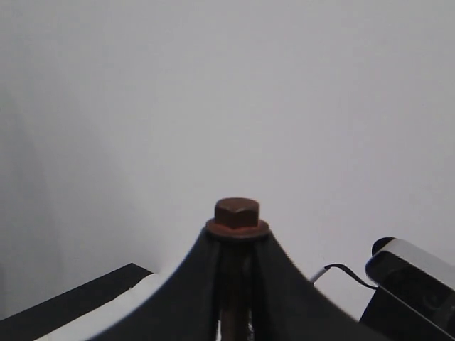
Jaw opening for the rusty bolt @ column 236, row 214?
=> 0.014 m
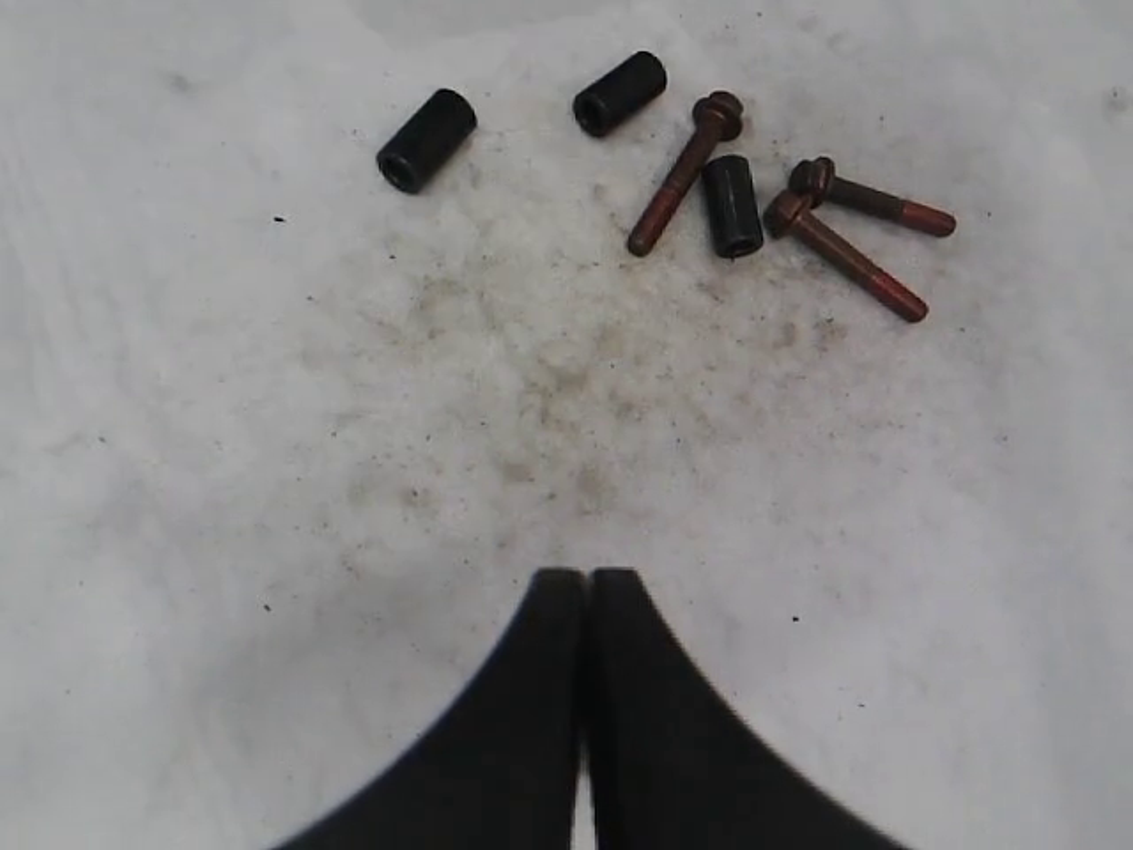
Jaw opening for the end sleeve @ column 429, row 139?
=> 0.017 m
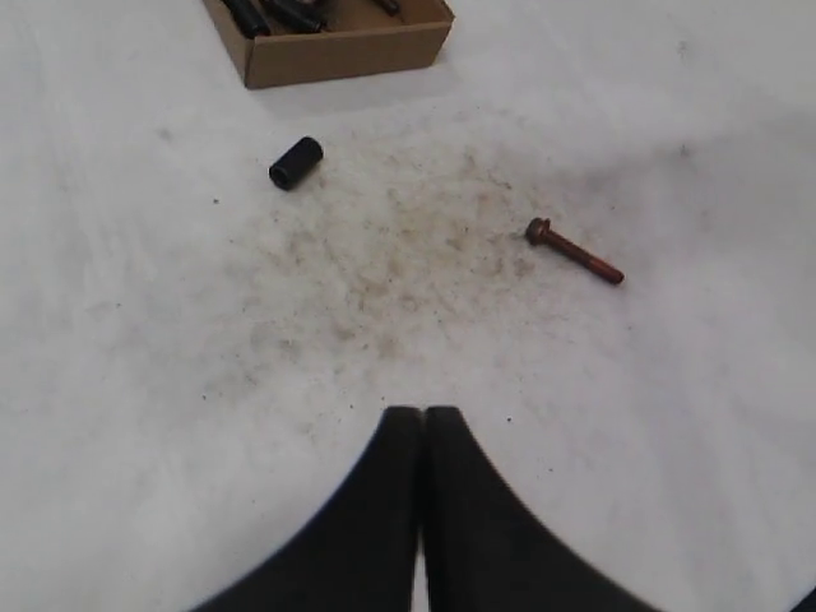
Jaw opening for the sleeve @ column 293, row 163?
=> 0.018 m
